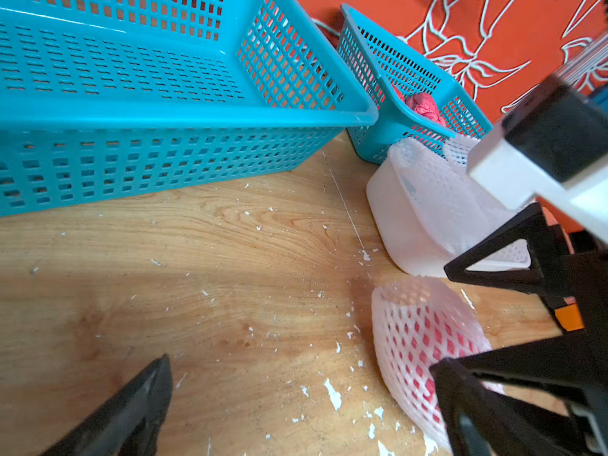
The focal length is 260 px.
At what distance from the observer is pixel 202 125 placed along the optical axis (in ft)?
0.439

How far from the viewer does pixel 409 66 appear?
20.81 inches

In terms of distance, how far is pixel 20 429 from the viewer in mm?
124

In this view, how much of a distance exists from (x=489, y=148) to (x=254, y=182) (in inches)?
8.00

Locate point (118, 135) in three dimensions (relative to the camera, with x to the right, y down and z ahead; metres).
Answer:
(-0.094, -0.044, 0.133)

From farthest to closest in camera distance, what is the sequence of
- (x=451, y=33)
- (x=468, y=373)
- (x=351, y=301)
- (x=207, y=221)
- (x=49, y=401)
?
(x=451, y=33) → (x=351, y=301) → (x=207, y=221) → (x=49, y=401) → (x=468, y=373)

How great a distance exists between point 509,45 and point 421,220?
57.4cm

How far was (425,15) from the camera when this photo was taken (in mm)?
480

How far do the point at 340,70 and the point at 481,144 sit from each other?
0.178 metres

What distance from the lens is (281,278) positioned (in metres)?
0.232

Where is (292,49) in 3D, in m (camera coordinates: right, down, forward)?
(-0.014, -0.193, 0.300)

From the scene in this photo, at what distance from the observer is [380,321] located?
0.215 m

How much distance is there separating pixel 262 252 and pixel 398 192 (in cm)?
16.5

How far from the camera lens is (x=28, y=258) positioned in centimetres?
15.4

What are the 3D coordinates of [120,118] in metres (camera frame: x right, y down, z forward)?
(-0.076, -0.042, 0.108)

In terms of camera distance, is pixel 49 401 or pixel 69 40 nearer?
pixel 49 401

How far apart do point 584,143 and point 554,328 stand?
493 mm

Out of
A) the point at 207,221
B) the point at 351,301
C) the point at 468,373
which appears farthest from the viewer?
the point at 351,301

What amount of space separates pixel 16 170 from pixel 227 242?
0.127 metres

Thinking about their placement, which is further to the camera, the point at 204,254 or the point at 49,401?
the point at 204,254

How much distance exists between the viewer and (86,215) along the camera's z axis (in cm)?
18.1

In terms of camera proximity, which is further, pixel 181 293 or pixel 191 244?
pixel 191 244

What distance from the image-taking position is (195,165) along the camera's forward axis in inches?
7.68
